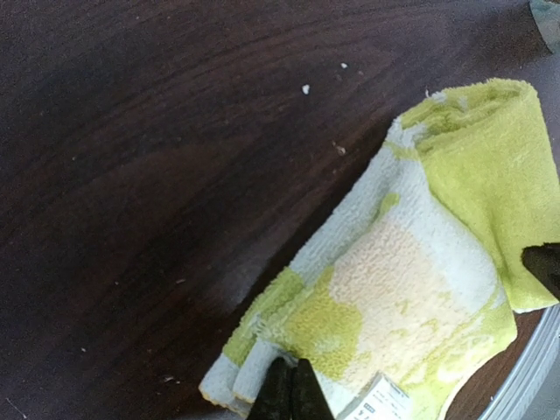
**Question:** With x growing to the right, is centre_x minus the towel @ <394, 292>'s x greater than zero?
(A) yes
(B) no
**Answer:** B

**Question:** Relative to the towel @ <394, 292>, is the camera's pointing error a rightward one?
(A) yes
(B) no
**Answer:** B

